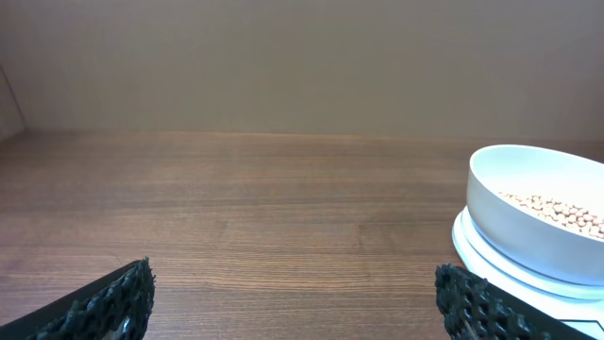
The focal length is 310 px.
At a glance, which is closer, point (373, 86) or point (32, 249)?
point (32, 249)

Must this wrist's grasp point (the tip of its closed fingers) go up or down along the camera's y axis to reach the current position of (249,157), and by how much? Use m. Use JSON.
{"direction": "up", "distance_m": 0.057}

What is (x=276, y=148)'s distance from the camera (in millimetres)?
552

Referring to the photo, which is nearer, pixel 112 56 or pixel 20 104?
pixel 112 56

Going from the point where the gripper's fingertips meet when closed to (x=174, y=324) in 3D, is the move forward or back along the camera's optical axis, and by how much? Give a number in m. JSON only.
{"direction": "forward", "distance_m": 0.163}

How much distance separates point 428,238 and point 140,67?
1.804 feet

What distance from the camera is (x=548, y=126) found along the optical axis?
2.045 feet

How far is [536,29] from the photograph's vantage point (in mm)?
529

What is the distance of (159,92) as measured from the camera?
571 mm

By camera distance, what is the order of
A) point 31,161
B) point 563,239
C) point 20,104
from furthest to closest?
point 20,104 → point 31,161 → point 563,239

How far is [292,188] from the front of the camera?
0.444m

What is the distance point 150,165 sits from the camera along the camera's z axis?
48.5 cm

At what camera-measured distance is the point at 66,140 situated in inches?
21.81

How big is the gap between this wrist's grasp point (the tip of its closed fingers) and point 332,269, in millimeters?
233

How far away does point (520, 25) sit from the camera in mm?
525

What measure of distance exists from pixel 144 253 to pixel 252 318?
0.471 ft

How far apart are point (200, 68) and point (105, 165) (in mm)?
229

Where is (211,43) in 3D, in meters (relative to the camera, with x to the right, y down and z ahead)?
(-0.159, -0.220, 0.531)

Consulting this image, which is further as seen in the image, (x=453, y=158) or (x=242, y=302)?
(x=453, y=158)

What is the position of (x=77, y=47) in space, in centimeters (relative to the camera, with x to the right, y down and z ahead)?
(-39.3, -21.4, 52.8)

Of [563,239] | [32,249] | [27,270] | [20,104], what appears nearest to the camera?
[563,239]

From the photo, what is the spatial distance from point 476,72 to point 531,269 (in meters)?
0.422

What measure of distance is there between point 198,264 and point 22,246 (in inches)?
7.67

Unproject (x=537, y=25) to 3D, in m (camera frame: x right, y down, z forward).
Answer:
(0.407, -0.251, 0.527)

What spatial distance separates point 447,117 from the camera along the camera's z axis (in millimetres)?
610

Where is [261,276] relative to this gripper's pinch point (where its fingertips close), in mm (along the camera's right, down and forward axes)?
(-41, 72, 210)

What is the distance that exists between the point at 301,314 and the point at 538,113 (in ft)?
2.070
